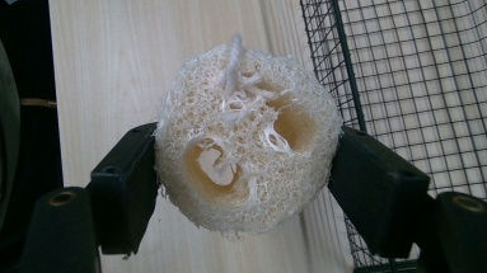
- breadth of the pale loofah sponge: 1.9 inches.
